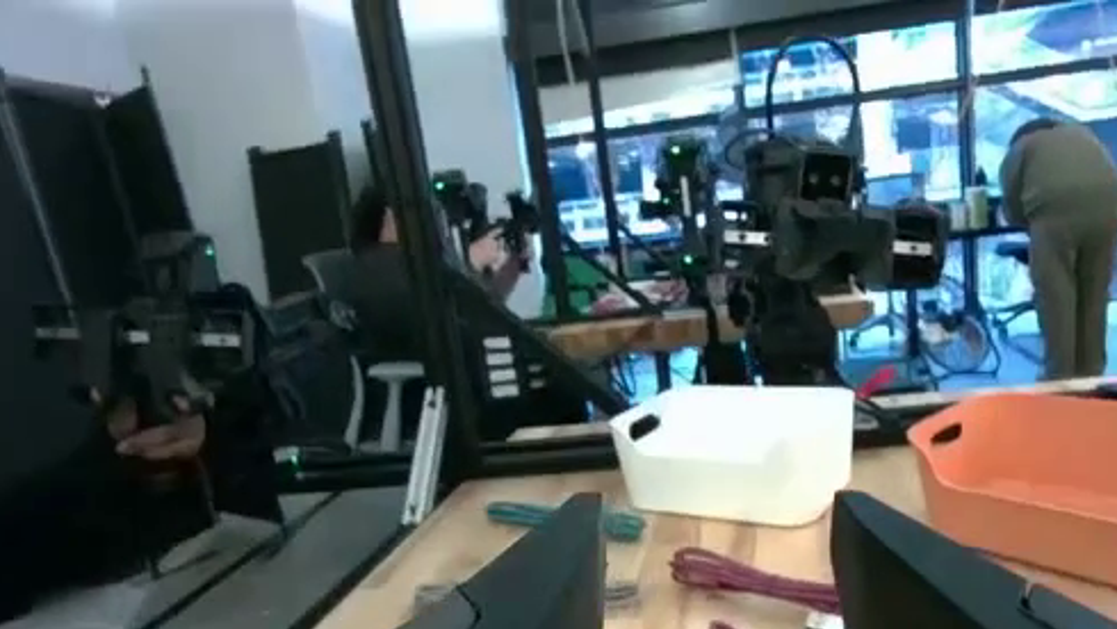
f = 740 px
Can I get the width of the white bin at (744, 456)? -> 20.0 cm.
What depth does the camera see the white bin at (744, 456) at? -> 58.7 cm.
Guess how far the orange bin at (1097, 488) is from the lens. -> 56.5 cm.
